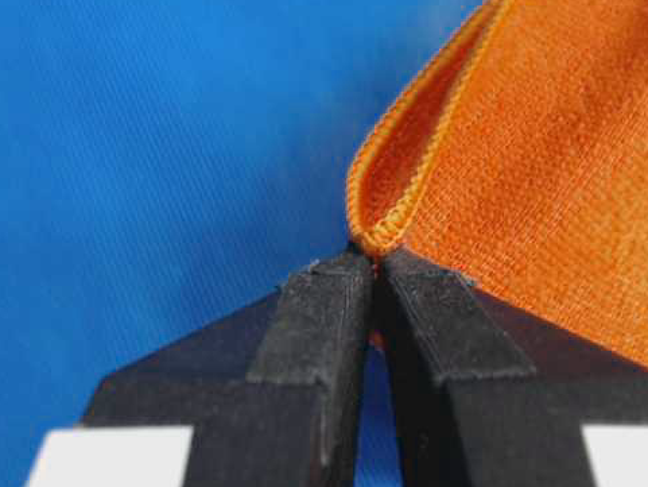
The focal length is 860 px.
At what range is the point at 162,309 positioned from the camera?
19.1 cm

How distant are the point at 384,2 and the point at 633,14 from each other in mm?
61

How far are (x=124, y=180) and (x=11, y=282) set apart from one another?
34 mm

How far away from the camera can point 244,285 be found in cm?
19.1

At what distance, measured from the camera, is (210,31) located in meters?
0.21

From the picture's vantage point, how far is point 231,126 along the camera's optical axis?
205 millimetres

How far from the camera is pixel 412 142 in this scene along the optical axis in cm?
17.5

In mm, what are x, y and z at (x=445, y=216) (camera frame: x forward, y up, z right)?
(182, 6, 26)

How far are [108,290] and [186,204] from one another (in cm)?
2.6

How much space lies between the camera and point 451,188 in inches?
7.22

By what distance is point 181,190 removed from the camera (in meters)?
0.20

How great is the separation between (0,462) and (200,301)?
0.05 meters

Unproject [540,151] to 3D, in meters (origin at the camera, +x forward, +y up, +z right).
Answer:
(0.185, 0.020, 0.047)

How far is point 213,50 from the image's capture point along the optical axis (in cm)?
21.2

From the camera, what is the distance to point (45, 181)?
201 millimetres

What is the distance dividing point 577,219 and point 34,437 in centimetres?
12.2

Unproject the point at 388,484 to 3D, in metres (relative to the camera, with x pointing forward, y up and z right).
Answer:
(0.186, -0.052, 0.014)

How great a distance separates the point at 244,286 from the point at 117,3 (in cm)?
8.3
